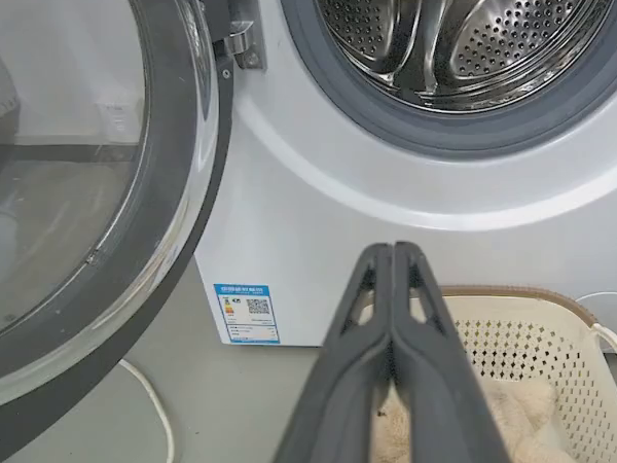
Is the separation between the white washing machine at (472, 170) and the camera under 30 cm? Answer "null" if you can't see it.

no

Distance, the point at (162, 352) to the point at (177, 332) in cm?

3.7

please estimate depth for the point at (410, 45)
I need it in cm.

80.5

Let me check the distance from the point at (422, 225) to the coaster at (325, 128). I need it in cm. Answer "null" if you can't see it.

null

